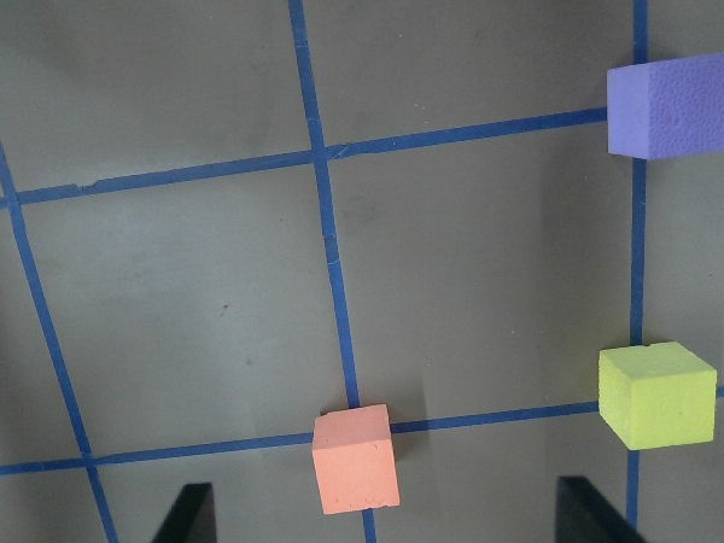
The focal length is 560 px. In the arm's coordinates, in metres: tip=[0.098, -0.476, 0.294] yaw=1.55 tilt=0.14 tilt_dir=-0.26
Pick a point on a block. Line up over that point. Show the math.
Block: pixel (655, 389)
Spot straight below the gripper: (368, 276)
Error right in the picture ≈ 0.211 m
Error up in the picture ≈ -0.076 m
Picture right, in the arm's axes = (cos(yaw), sin(yaw)) = (cos(1.55), sin(1.55)) = (0.021, 1.000)
Picture up, in the arm's axes = (-sin(yaw), cos(yaw)) = (-1.000, 0.021)
Move = error right × picture right + error up × picture up = 0.211 × (0.021, 1.000) + (-0.076) × (-1.000, 0.021) = (0.080, 0.209) m
Goal = tip + move = (0.098, -0.476) + (0.080, 0.209) = (0.178, -0.267) m
Length of the move = √(0.080² + 0.209²) = 0.224 m
Lined up to begin with (within 0.02 m)? 0.224 ≥ 0.02, so no
